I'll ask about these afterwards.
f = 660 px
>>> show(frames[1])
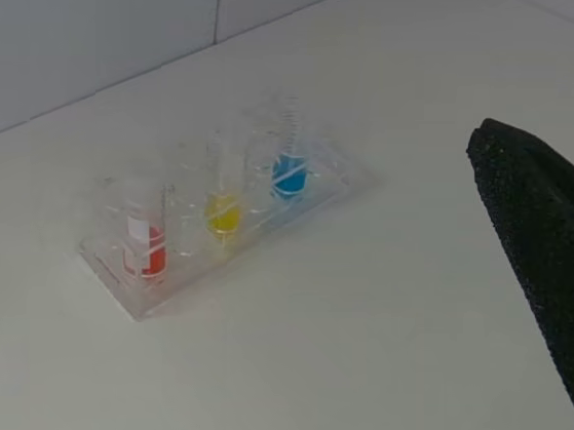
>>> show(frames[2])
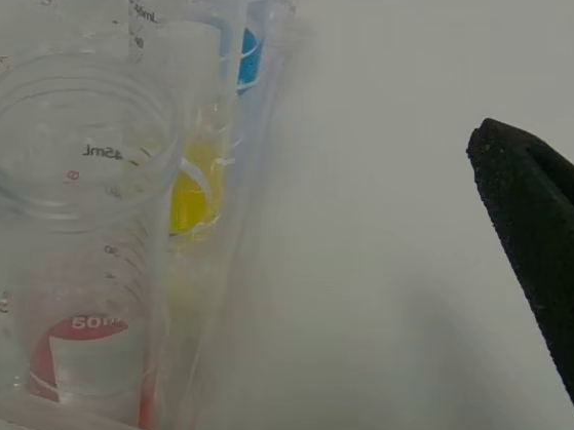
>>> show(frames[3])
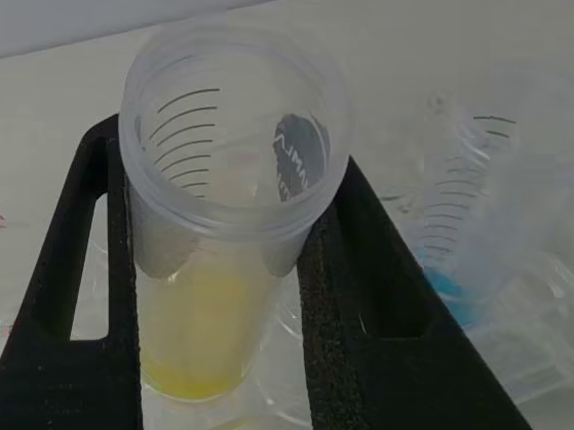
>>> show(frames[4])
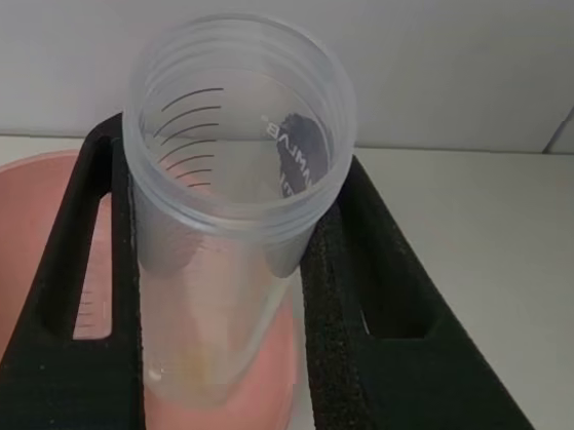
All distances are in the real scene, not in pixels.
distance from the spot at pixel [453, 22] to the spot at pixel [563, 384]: 16 centimetres.
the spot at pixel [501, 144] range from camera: 36 centimetres.
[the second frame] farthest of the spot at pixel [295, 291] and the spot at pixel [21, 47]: The spot at pixel [21, 47].
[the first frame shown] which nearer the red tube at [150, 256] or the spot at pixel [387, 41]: The red tube at [150, 256].
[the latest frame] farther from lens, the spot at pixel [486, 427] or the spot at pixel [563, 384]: The spot at pixel [563, 384].
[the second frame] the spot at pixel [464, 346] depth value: 24 centimetres.
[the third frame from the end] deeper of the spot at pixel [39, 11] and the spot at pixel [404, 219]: The spot at pixel [39, 11].
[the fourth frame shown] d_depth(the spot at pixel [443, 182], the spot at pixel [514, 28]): 6 centimetres.
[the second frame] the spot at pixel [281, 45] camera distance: 34 centimetres.
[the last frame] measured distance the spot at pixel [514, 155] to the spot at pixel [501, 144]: 1 centimetre.
